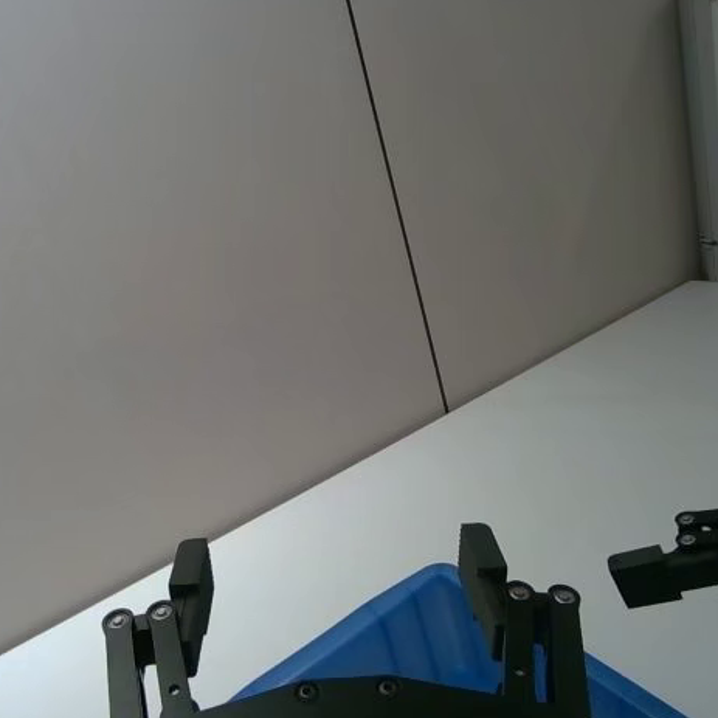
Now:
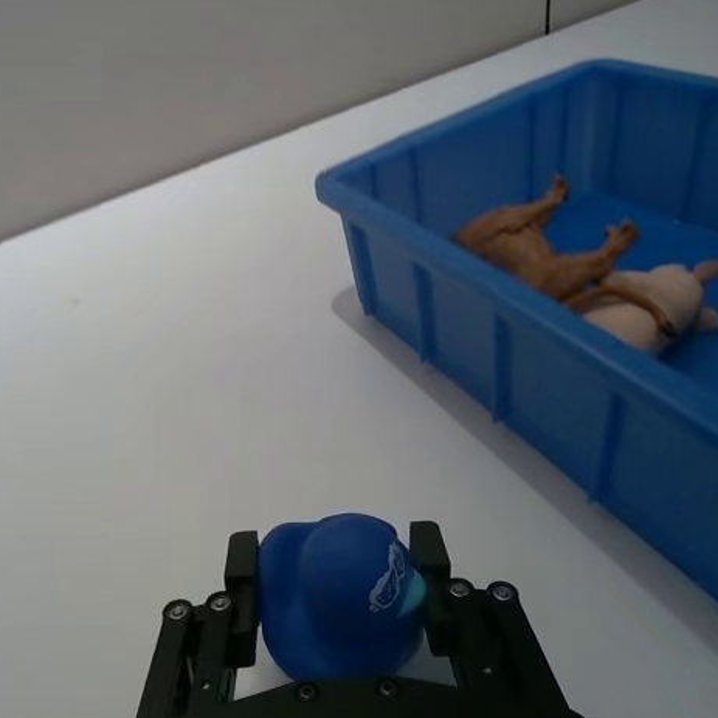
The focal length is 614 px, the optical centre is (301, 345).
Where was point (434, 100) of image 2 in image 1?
[342, 508]
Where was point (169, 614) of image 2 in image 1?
on the gripper
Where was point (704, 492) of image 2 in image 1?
out of view
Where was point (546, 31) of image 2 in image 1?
[445, 410]
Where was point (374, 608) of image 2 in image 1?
out of view
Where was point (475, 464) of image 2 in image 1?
out of view
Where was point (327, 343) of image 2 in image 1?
out of view
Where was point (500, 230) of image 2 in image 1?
out of view
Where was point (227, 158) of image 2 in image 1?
[147, 589]
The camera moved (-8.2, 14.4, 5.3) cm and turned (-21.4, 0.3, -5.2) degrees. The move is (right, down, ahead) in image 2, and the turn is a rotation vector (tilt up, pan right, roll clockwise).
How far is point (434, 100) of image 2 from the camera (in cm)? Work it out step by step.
Match in image 1: (342, 508)
Lens distortion: small
Corrected for the turn = (342, 508) rotated by (21.4, -0.3, 5.2) degrees = (333, 278)
Parallax in y = 278 - 100 = 178 px
Pixels from centre = 278 - 345 = -67 px
Depth = (focal length · move down - pixels from centre · move ahead) / parallax = (614 · 14.4 - (-67) · 5.3) / 178 = (8841.6 - (-355.1)) / 178 = 9196.7 / 178 = 51.7 cm
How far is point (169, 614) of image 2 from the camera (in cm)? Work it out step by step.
Match in image 1: it moves with the camera, so can't triangulate
Depth ≈ 15.4 cm
